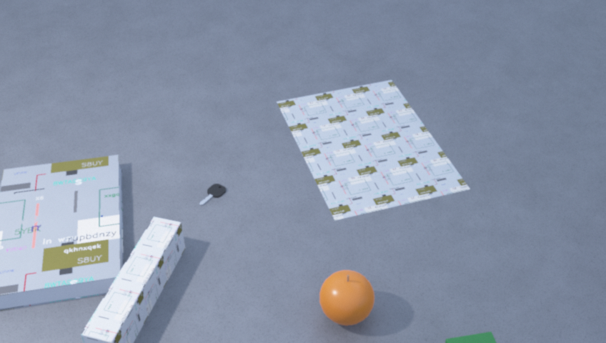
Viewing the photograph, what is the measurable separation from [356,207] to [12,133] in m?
0.571

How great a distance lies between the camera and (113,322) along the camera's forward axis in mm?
830

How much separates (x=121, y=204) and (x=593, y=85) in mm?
818

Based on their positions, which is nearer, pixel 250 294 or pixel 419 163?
pixel 250 294

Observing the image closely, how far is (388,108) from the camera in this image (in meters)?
1.219

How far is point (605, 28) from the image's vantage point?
4.617ft

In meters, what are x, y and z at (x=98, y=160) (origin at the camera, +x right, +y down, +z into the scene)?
(-0.302, -0.016, 1.077)

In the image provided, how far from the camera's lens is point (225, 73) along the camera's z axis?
4.262 feet

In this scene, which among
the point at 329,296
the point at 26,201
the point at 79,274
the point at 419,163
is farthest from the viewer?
the point at 419,163

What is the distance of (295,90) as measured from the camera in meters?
1.260

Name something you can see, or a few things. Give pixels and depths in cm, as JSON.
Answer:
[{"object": "key", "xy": [214, 192], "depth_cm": 106.1}, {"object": "box", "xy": [137, 285], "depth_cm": 87.0}]

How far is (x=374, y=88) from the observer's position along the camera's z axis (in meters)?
1.262

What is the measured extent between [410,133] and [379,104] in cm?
9.1

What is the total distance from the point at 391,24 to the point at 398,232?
0.563 metres

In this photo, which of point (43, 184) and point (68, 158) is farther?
point (68, 158)

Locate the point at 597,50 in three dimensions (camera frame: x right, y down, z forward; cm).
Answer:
(54.4, -22.4, 135.0)

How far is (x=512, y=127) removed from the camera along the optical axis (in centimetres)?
117.7

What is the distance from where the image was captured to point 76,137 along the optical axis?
116.5 cm
